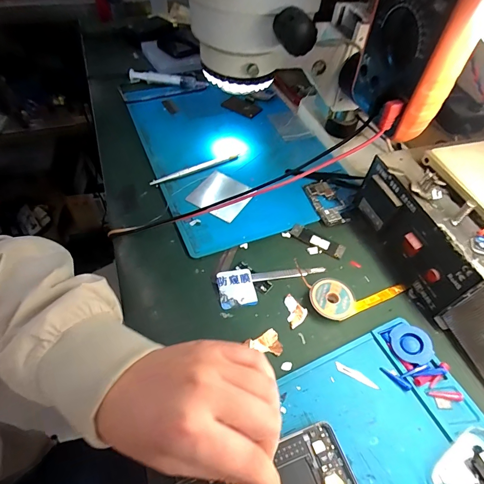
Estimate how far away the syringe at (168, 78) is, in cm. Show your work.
Edge pixels: (128, 75), (208, 85)
Physical size across the line of sight ≈ 13.6 cm
Size in the image = √((208 - 128)² + (85 - 75)²) = 81 px
Focal length ≈ 330 px
Depth = focal length · physical size / size in the image = 330 · 13.6 / 81 = 55.4 cm
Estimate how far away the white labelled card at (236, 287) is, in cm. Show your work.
Edge pixels: (233, 270), (239, 306)
Physical size across the line of sight ≈ 3.7 cm
Size in the image = √((239 - 233)² + (306 - 270)²) = 36 px
Depth = focal length · physical size / size in the image = 330 · 3.7 / 36 = 33.9 cm
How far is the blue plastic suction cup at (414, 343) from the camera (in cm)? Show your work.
Edge pixels: (390, 343), (432, 343)
Physical size across the line of sight ≈ 3.9 cm
Size in the image = 432 - 390 = 42 px
Depth = focal length · physical size / size in the image = 330 · 3.9 / 42 = 30.6 cm
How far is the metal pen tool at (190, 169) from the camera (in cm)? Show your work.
Edge pixels: (149, 185), (239, 155)
Physical size across the line of sight ≈ 12.7 cm
Size in the image = √((239 - 149)² + (185 - 155)²) = 95 px
Depth = focal length · physical size / size in the image = 330 · 12.7 / 95 = 44.1 cm
